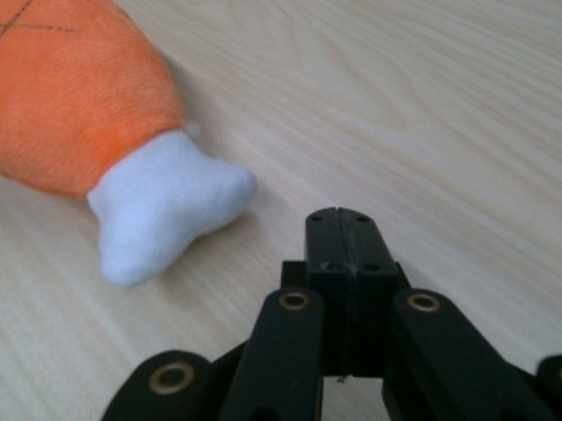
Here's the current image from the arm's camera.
[request] Give the depth of point (369, 104) relative to the camera.
(a) 16.3 cm
(b) 7.4 cm
(c) 11.0 cm
(d) 5.0 cm
[reply] a
[request] Let me know the depth of point (190, 164).
(a) 16.6 cm
(b) 11.9 cm
[reply] b
[request] What is the Euclidean distance between point (559, 102) and point (2, 223)?
(a) 105.8 cm
(b) 49.3 cm
(c) 22.9 cm
[reply] c
[request] Which is closer to where the photo was taken from, point (223, 199) or point (225, 116)?
(a) point (223, 199)
(b) point (225, 116)
[reply] a
[request] Can you tell me which is farther away, point (559, 102) or point (106, 318)?
(a) point (106, 318)
(b) point (559, 102)
[reply] b
[request] How far does the camera sit from point (2, 223)?
(a) 21.4 cm
(b) 14.5 cm
(c) 6.7 cm
(d) 9.8 cm
[reply] b
[request] Estimate the distance that separates point (223, 199) and point (369, 104).
(a) 4.4 cm
(b) 28.8 cm
(c) 8.3 cm
(d) 15.4 cm
[reply] c
